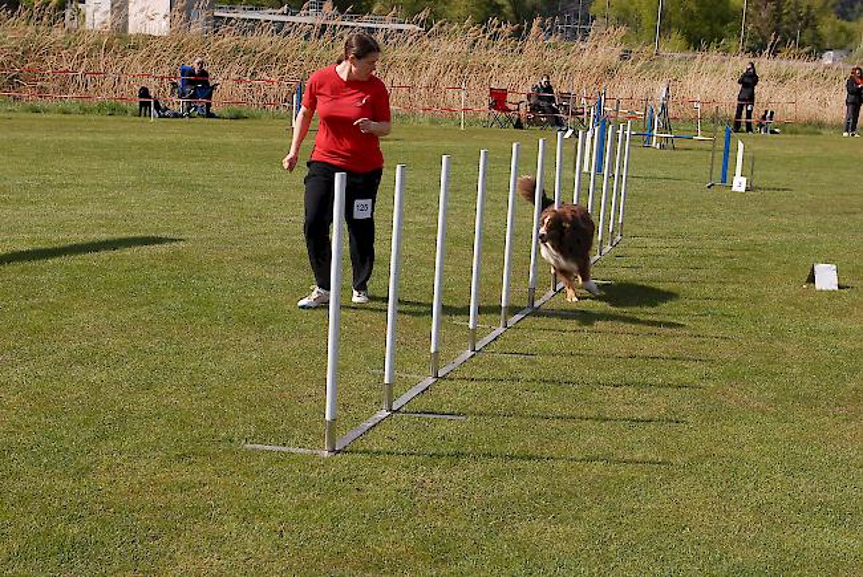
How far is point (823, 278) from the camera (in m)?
9.984
